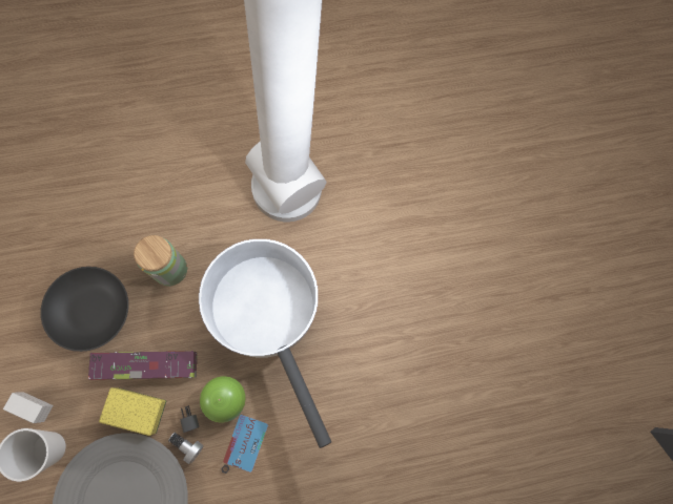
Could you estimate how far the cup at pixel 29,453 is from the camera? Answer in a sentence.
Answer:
The range from the camera to the cup at pixel 29,453 is 95.2 centimetres.
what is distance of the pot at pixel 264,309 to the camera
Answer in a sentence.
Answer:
The distance between the lens and the pot at pixel 264,309 is 104.8 centimetres.
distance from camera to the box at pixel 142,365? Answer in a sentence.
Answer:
Along the camera's viewing axis, the box at pixel 142,365 is 97.8 centimetres out.
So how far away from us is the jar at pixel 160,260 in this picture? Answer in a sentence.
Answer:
The depth of the jar at pixel 160,260 is 92.1 centimetres.
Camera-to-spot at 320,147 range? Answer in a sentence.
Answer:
The spot at 320,147 appears at a camera distance of 113.8 centimetres.
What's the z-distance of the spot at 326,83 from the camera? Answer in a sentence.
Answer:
The spot at 326,83 has a depth from the camera of 117.5 centimetres.
